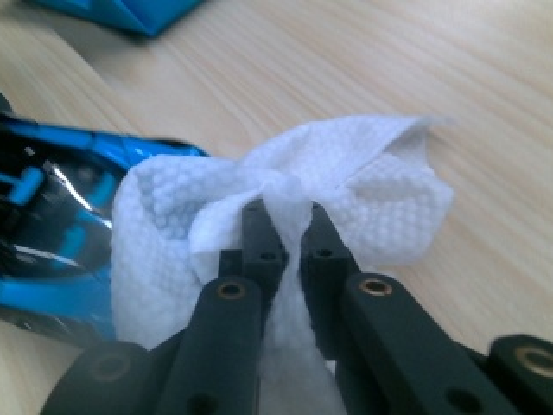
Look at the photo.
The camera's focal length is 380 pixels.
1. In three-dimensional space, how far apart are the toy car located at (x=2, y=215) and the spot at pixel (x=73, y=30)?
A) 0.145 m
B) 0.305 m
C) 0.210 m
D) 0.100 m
A
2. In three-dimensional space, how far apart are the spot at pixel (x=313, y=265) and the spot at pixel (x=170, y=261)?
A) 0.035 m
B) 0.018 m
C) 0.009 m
A
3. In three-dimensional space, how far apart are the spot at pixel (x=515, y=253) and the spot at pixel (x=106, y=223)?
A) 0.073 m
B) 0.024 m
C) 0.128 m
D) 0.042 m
C
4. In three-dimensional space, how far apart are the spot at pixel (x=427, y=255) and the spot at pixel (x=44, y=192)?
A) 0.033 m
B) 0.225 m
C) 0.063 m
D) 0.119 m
D
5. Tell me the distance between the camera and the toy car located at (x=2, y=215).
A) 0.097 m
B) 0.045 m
A
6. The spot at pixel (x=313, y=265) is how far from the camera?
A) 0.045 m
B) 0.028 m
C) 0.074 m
C
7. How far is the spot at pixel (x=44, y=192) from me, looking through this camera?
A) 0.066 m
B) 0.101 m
B
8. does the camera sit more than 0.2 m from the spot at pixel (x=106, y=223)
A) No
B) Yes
A
